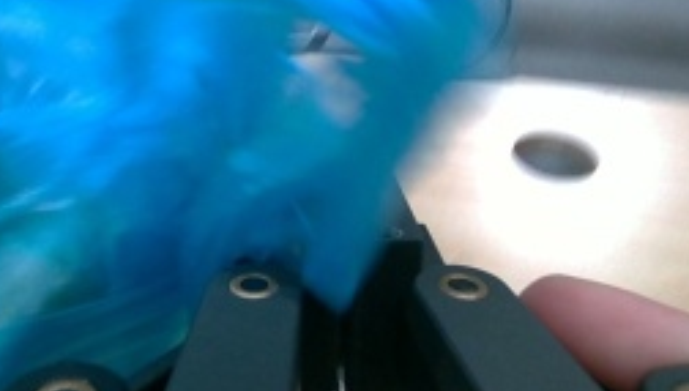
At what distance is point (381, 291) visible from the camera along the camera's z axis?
0.264ft

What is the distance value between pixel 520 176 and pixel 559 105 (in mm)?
86

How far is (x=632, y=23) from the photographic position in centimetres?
191.9

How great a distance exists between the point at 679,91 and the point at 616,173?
1474 millimetres

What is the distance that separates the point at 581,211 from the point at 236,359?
0.324 m

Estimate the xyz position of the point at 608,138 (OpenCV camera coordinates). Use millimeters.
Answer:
(167, -38, 401)

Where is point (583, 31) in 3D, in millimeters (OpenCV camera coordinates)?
(728, -507, 1888)

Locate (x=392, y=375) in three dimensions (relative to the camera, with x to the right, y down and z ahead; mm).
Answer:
(6, 25, 84)

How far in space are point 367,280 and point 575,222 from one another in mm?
292

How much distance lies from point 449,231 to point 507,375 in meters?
0.282

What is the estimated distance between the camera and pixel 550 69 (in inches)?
68.36

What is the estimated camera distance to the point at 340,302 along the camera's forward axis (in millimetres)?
80

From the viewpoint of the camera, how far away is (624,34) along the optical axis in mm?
1873

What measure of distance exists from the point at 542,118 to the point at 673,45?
5.491ft

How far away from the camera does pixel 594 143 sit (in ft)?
1.300

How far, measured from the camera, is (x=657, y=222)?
1.132 feet

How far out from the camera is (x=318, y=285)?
0.080m

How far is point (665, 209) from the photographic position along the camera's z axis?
13.86 inches
